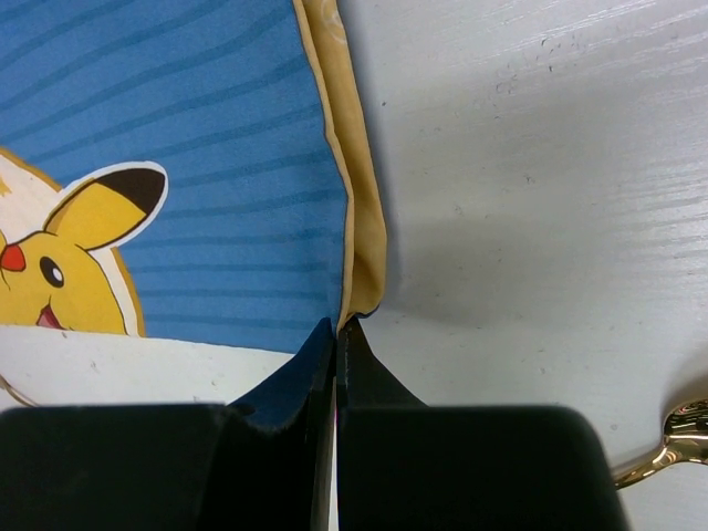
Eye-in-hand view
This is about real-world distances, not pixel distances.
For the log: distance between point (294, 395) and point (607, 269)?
Just about 9.1 cm.

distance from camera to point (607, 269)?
Depth: 11.8 cm.

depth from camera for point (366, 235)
Looks like 14.2 cm.

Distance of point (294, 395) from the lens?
8.2 cm, roughly.

